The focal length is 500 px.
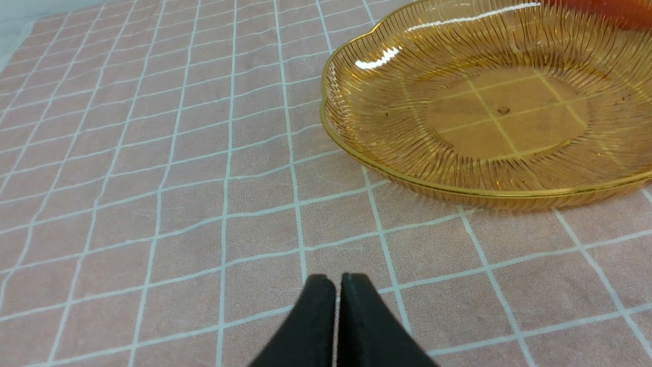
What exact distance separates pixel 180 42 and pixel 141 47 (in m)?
0.045

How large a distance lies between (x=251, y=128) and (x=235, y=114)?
0.028m

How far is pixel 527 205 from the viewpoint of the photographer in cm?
26.6

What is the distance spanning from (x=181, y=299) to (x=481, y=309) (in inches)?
6.30

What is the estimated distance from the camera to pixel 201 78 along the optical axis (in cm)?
46.6

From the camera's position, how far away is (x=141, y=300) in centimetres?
28.4

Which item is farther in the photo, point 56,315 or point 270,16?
point 270,16

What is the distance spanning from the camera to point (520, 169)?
299 millimetres

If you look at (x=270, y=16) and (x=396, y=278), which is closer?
(x=396, y=278)

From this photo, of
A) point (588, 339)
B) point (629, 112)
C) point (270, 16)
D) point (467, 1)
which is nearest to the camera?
point (588, 339)

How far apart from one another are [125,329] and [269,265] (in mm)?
84

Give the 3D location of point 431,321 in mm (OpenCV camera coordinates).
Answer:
(51, 67, 241)

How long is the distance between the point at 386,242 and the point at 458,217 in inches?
1.71

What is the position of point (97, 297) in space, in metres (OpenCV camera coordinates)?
(-0.134, 0.067, 0.292)

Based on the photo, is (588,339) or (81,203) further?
(81,203)

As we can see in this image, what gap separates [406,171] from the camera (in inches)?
12.38

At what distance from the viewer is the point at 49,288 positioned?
0.305 meters

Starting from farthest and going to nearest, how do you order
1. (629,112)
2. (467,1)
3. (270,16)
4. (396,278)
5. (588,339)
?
1. (270,16)
2. (467,1)
3. (629,112)
4. (396,278)
5. (588,339)

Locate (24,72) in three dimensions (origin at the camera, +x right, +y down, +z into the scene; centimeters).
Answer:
(-33.2, -12.2, 55.3)

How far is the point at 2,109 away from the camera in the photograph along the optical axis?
0.496m

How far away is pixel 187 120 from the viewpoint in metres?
0.416

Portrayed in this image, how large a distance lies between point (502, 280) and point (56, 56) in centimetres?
54.2

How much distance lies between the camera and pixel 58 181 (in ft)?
1.267
